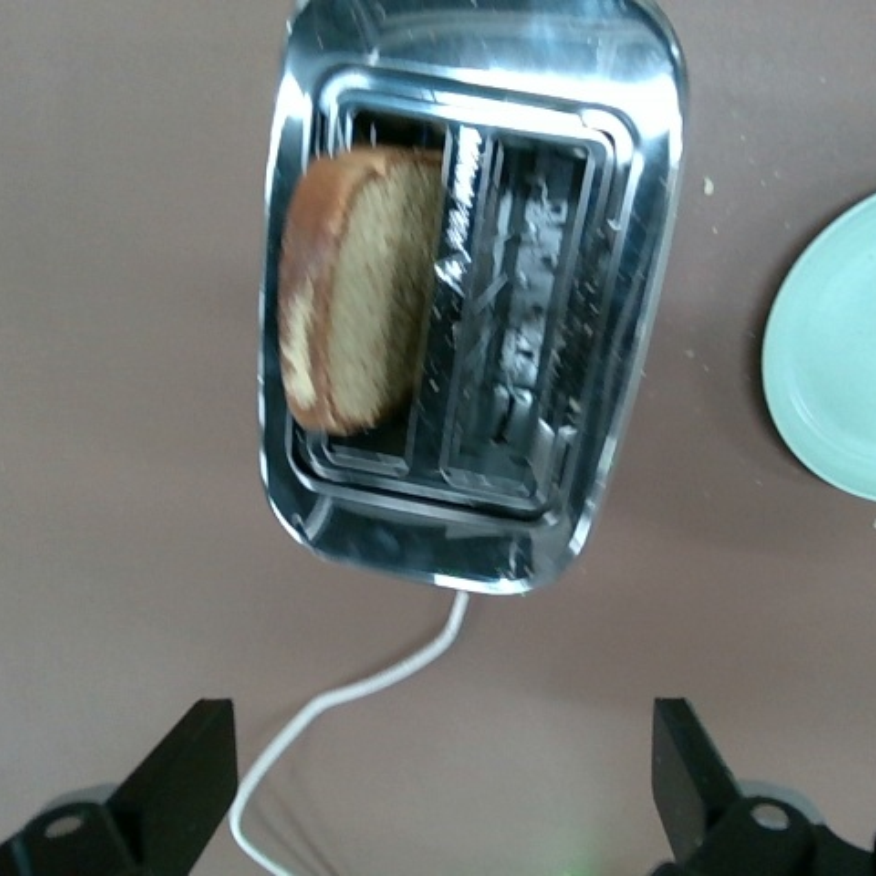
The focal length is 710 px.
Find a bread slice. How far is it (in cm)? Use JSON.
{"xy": [362, 229], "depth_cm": 24.3}
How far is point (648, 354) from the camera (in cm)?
45.3
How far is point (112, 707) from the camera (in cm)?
61.3
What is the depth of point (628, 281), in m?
0.265
